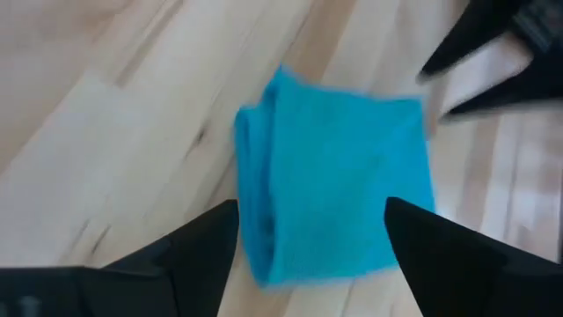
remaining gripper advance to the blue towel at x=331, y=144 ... 9.8cm.
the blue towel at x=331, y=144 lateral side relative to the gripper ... Right.
